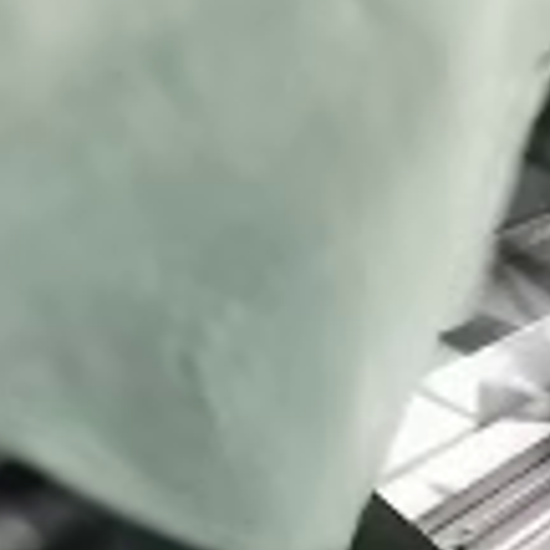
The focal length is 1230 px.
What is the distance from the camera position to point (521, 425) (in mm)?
432

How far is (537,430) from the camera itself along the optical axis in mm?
450

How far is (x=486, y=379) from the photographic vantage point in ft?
1.249

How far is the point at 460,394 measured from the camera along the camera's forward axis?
0.372 m

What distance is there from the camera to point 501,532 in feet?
1.467

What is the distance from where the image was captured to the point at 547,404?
0.442m

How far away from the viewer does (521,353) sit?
0.392 metres

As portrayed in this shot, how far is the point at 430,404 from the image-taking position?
0.359 m

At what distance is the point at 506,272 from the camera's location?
0.351 meters
